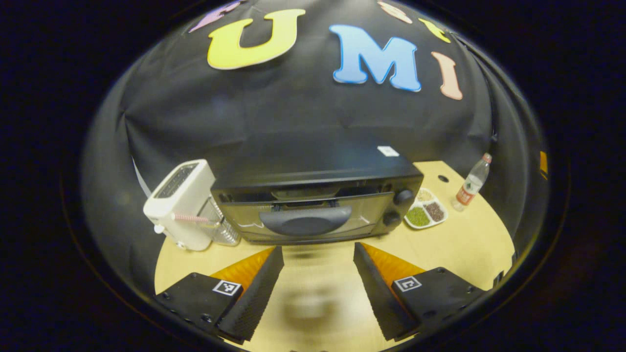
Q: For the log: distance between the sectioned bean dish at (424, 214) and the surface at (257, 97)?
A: Close to 63.4cm.
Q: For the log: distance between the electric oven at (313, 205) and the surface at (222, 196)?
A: Close to 13.1cm.
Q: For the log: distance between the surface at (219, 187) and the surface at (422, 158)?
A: Close to 84.5cm.
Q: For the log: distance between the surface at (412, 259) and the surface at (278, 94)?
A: Close to 62.4cm.
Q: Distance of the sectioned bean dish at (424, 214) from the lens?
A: About 32.3cm.
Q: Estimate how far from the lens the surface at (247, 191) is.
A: 19.1cm.
